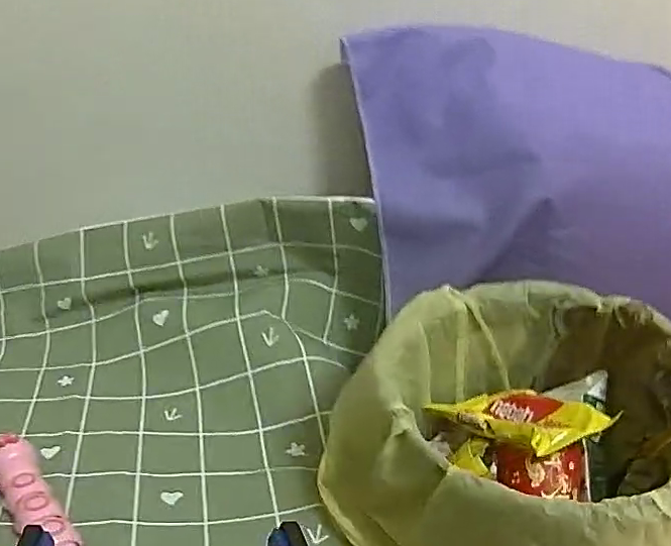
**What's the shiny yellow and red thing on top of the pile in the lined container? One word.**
Wrapper

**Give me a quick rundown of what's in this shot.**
A green cloth with a white grid and small hearts, stars and arrows covers the left side, with a pink item at its left edge. On the right is a yellow-green lined container with snack-style wrappers inside, and a large purple fabric item stands behind it. The background is a plain, pale wall.

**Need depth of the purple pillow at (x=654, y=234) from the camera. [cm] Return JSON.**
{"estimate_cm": 51.9}

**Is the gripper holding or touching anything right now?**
The gripper doesn't appear to be holding anything; its two dark tips are apart with only the cloth visible between them.

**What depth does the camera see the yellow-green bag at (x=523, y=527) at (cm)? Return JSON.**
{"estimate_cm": 27.0}

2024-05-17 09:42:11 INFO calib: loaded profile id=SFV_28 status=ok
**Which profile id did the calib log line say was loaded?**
The loaded profile id was SFV_28.

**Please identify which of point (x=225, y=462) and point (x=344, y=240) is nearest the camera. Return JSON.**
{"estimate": "point (x=225, y=462)"}

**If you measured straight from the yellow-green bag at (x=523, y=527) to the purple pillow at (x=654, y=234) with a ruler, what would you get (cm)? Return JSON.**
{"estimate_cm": 35.7}

